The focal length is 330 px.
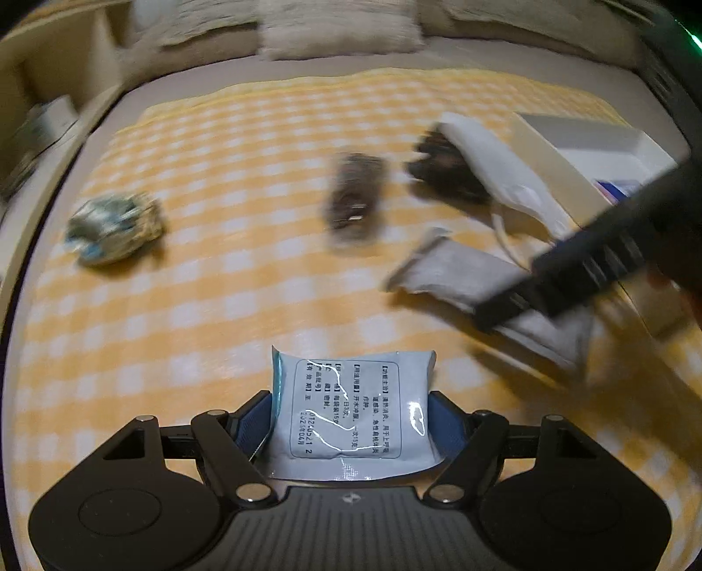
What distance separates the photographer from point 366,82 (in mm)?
414

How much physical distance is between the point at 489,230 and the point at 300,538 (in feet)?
0.865

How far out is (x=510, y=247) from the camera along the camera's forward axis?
0.238 m

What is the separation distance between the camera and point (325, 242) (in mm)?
231

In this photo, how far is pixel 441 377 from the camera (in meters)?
0.178

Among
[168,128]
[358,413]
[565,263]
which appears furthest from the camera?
[168,128]

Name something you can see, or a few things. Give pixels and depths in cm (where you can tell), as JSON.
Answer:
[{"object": "shelf", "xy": [70, 57]}, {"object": "light blue sachet", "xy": [351, 408], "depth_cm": 14.0}, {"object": "yellow checked cloth", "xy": [219, 285], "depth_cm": 20.7}, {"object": "white open box", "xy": [584, 149], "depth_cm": 32.8}]

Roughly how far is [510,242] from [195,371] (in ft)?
0.816

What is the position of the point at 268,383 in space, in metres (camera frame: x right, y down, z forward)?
(-0.045, 0.034, 0.172)

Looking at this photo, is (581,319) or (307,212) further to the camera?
(307,212)

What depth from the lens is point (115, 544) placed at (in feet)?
0.117

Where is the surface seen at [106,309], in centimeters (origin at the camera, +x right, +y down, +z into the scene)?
(-18.0, -0.9, 19.2)

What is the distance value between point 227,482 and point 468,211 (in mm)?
271

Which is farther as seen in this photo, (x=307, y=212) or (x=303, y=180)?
(x=303, y=180)

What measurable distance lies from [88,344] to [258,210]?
0.557 feet

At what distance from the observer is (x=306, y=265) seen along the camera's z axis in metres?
0.218

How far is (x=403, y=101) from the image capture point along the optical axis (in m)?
0.380

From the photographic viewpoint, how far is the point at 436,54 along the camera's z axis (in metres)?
0.519
